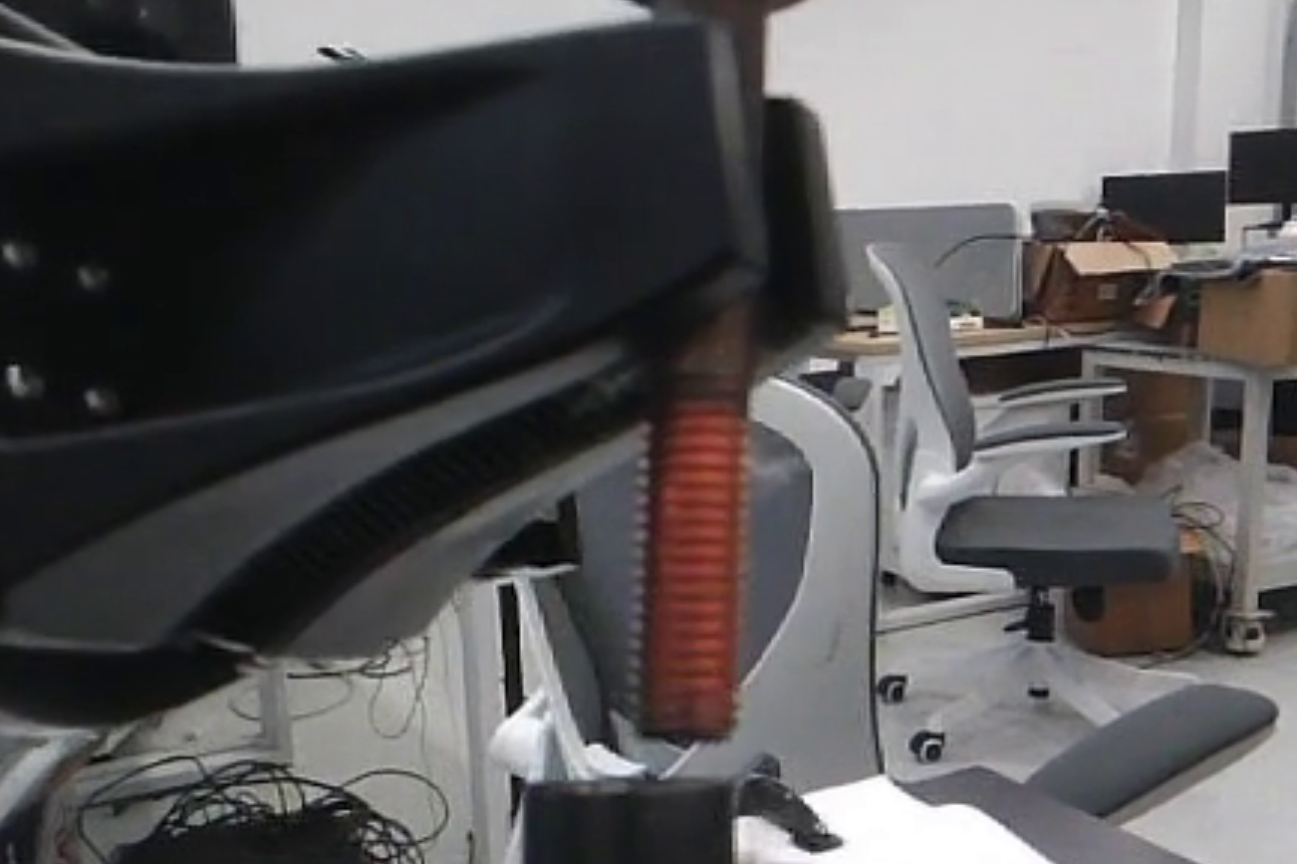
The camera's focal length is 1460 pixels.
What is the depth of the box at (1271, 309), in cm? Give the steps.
Real span ~ 20.0 cm
Edge pixels: (1271, 270), (1271, 366)
Span in the image = 366 - 270 = 96 px
Depth = focal length * real span / span in the image = 1460 * 20.0 / 96 = 304.2 cm
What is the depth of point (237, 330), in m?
0.131
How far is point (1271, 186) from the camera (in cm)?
546.3
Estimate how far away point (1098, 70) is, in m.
5.539
